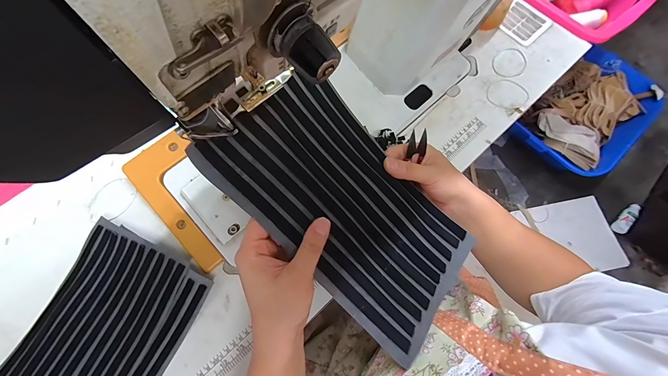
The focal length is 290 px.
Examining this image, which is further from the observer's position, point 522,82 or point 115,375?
point 522,82

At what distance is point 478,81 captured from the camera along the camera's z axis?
1.611 feet

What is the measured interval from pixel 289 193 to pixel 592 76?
1408 millimetres

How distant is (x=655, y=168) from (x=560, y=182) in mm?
366

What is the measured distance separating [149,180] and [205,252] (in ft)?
0.425

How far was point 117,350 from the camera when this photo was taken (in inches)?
14.21

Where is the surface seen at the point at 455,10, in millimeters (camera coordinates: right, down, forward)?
(136, -199, 325)

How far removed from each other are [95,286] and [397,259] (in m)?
0.389

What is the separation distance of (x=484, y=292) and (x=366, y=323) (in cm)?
33.9

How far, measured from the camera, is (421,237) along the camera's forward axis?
0.306 metres

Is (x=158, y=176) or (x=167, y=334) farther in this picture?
(x=158, y=176)

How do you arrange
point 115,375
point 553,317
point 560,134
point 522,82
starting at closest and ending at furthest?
point 553,317 < point 115,375 < point 522,82 < point 560,134

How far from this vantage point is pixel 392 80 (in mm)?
444

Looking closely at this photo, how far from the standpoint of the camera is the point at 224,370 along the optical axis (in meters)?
0.358

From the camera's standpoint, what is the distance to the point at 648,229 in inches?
39.29

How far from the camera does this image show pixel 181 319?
1.220ft

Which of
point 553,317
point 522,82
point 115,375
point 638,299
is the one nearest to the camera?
point 638,299

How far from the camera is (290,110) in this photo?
0.889 ft

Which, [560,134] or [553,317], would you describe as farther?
[560,134]

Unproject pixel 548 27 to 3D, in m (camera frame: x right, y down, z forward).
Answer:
(0.387, -0.289, 0.522)

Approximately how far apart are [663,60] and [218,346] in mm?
1881

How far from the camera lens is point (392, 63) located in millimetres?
414

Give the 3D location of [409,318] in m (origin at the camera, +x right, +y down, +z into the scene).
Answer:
(0.071, 0.122, 0.271)
